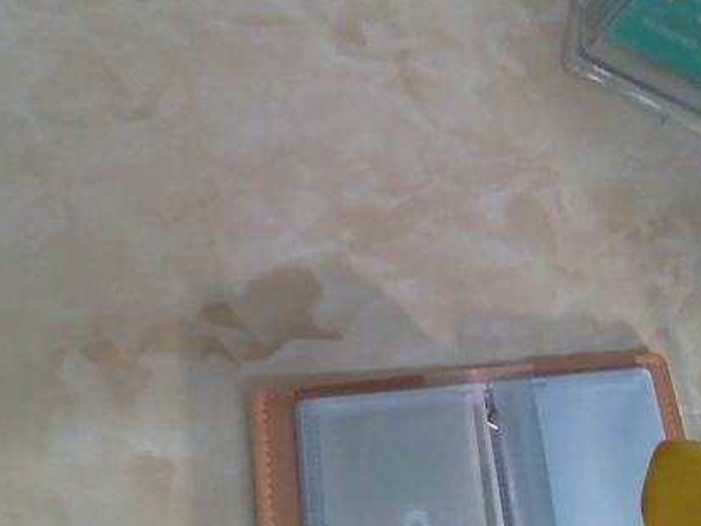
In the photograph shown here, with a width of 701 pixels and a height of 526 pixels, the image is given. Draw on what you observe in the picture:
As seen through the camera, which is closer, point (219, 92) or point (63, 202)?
point (63, 202)

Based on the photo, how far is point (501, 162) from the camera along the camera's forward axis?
0.845 ft

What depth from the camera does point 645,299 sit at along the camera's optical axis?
0.876 feet

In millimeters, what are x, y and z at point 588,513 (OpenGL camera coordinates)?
(77, -82, -227)

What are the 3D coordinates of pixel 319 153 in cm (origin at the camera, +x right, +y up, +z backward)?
(-1.1, 3.8, -23.1)

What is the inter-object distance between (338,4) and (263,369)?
138 mm

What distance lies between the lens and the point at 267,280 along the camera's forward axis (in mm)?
214

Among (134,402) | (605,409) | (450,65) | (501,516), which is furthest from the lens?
(450,65)

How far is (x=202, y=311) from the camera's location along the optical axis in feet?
0.669

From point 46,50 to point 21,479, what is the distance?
5.10 inches

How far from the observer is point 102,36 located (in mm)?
212

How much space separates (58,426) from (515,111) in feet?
0.652

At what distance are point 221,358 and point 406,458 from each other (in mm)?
63

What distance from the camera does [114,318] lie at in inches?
7.64

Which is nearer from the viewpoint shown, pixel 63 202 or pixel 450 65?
pixel 63 202

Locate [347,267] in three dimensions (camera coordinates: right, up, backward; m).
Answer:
(-0.001, -0.001, -0.225)

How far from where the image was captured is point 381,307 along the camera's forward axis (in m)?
0.226

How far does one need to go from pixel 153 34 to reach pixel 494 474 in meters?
0.181

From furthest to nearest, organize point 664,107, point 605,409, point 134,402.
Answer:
1. point 664,107
2. point 605,409
3. point 134,402

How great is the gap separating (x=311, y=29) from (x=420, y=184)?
0.069 meters

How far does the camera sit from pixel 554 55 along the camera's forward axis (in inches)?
11.05

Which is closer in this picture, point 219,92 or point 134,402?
point 134,402

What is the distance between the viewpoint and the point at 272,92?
0.229m
